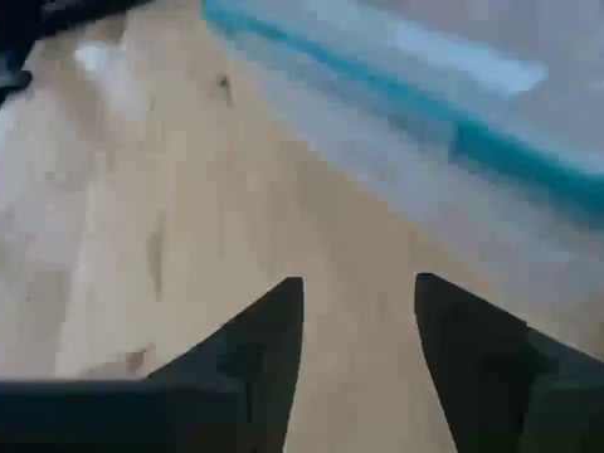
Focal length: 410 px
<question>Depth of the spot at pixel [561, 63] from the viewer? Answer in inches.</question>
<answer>Roughly 7.6 inches from the viewpoint.</answer>
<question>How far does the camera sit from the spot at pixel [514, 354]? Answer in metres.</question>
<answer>Approximately 0.063 metres.</answer>
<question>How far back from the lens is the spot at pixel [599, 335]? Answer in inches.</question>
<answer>4.3 inches, roughly.</answer>
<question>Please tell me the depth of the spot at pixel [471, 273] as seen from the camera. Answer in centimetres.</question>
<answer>Approximately 13.4 centimetres.</answer>
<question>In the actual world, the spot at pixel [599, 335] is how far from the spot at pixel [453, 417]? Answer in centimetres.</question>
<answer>My estimate is 6.0 centimetres.</answer>
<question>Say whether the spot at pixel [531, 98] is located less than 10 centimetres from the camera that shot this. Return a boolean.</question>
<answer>false</answer>
